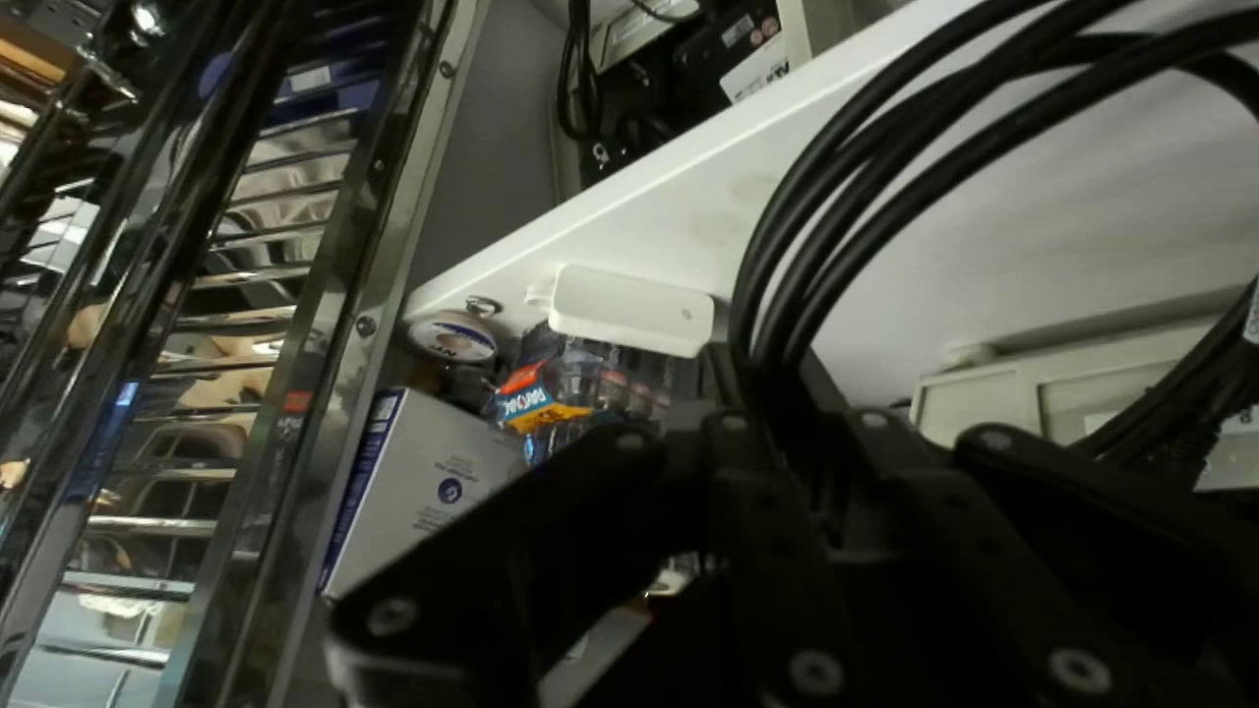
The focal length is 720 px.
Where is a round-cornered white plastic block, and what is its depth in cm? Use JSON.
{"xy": [630, 310], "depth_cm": 30.8}
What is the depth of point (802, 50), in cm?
39.1
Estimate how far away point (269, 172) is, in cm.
45.5
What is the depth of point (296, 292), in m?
0.384
